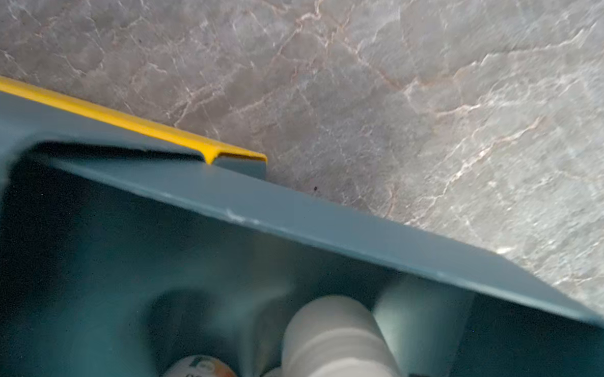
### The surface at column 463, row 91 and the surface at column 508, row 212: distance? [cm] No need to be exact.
Around 7 centimetres.

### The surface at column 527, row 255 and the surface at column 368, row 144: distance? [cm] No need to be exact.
Around 11 centimetres.

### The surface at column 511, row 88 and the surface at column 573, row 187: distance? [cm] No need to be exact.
Around 6 centimetres.

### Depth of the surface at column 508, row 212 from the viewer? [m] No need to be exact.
That's 0.18 metres.

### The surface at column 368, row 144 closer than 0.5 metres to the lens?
yes

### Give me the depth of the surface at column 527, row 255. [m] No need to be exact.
It's roughly 0.18 metres from the lens.

